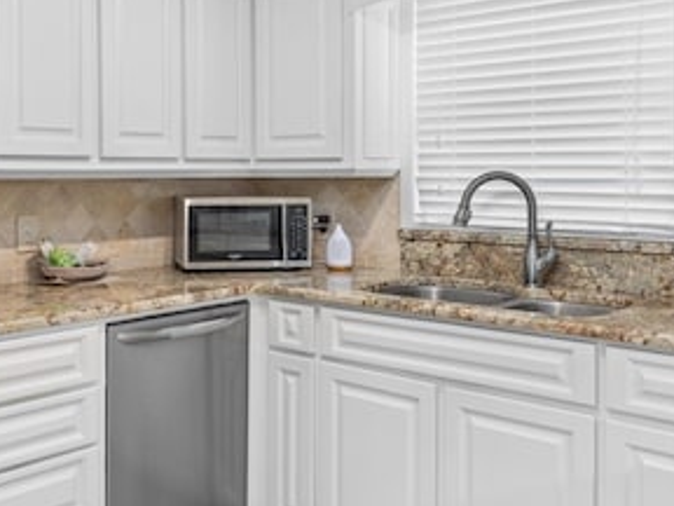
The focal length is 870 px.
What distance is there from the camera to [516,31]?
326 centimetres

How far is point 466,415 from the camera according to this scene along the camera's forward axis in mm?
2664

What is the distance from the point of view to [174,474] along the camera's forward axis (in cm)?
283

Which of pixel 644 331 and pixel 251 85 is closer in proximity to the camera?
pixel 644 331

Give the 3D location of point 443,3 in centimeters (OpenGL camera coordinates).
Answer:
(41, 96, -340)

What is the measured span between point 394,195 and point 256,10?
93cm

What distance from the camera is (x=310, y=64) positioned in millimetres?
3342

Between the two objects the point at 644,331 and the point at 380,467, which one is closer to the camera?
the point at 644,331

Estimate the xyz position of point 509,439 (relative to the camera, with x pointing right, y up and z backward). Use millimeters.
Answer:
(462, -508, -2592)

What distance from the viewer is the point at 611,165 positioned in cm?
310

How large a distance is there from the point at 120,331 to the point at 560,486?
1.29 m

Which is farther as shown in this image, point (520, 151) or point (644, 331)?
point (520, 151)

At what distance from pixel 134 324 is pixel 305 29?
4.51ft

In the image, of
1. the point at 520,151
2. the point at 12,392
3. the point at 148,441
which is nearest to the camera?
the point at 12,392

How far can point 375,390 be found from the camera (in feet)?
9.31

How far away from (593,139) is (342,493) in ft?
4.78

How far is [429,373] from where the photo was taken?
2.72m

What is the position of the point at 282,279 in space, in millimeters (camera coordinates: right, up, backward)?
(-202, -94, -3163)

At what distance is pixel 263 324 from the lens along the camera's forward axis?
310cm

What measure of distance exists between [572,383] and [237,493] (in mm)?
1233

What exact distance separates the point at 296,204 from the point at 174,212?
0.53 metres

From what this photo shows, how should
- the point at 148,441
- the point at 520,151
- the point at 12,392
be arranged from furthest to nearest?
the point at 520,151 → the point at 148,441 → the point at 12,392

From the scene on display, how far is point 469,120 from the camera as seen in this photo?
3399 millimetres
